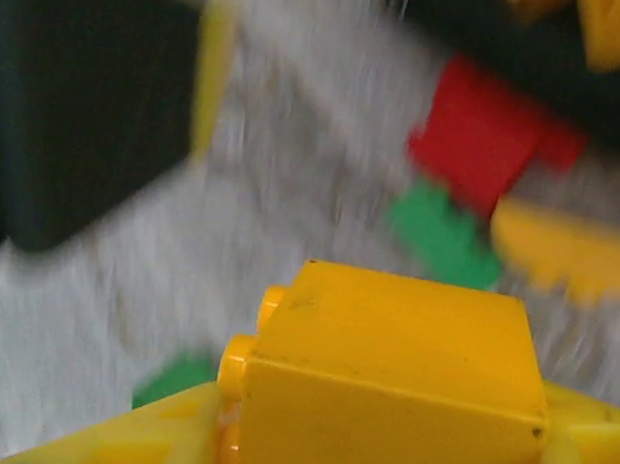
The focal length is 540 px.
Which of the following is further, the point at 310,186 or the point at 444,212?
the point at 310,186

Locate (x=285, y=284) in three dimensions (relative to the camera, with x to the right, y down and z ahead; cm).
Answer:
(-1.1, 2.4, 25.0)

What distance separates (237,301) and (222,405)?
0.173m

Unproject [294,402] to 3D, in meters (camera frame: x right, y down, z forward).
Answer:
(-0.002, 0.022, 0.071)

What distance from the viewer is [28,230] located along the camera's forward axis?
3.61 inches

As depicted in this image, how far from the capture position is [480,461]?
6.8 centimetres

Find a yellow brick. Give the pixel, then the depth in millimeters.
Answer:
[389, 369], 71 millimeters

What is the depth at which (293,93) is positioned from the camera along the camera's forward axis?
0.843 ft

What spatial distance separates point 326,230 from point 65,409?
156 millimetres

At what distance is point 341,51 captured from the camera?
25.1cm

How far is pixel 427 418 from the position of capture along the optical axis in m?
0.067

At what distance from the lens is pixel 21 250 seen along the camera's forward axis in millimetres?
94

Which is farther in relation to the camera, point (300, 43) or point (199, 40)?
point (300, 43)

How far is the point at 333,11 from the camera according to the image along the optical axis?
0.834 ft

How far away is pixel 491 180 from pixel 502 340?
0.127 meters

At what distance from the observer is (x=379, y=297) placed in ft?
0.289

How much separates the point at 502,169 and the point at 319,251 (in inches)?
3.54
